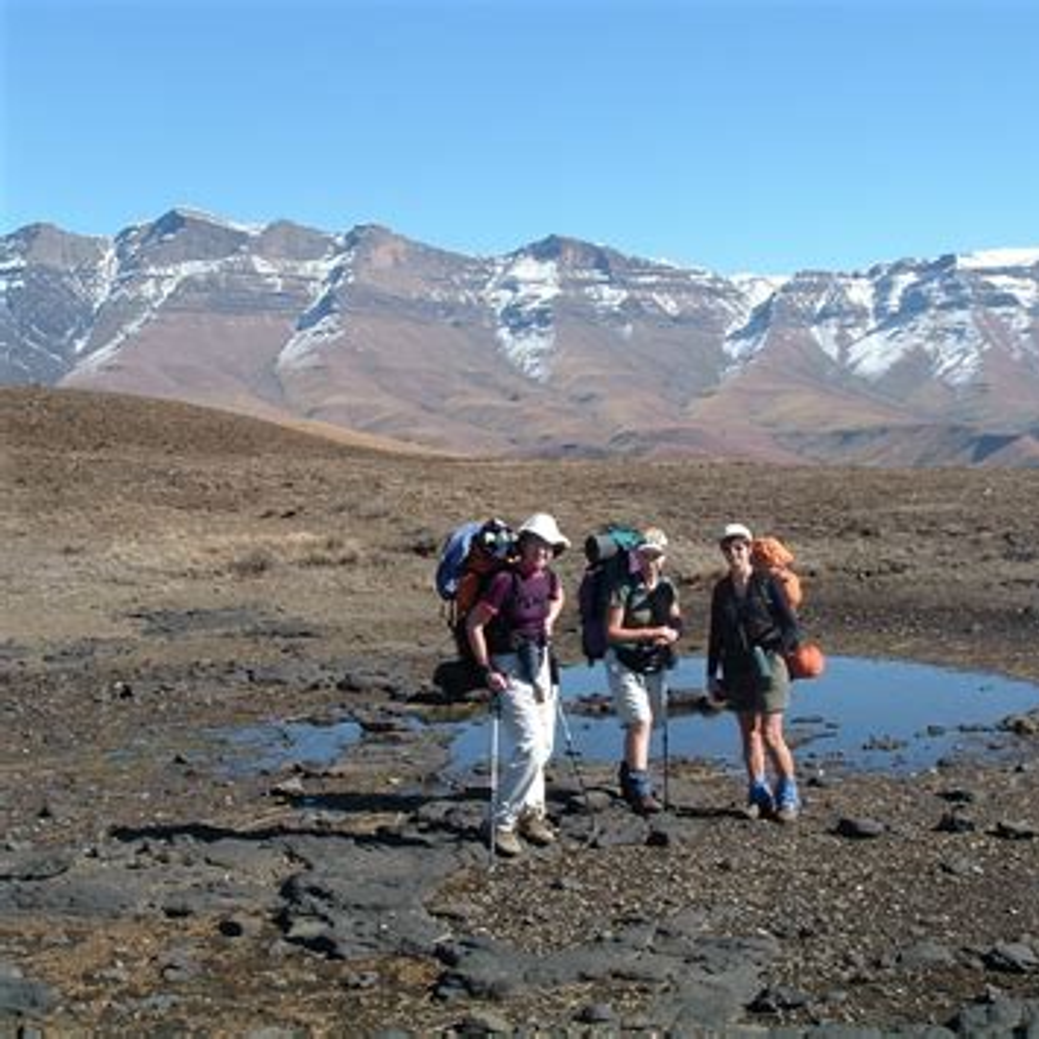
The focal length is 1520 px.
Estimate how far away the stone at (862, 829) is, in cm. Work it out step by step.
Edge pixels: (833, 828), (885, 828)
True span ≈ 39.2 cm
Span in pixels = 885 − 833 = 52 px
Distance = focal length × true span ÷ span in pixels = 1520 × 39.2 ÷ 52 = 1145.8 cm
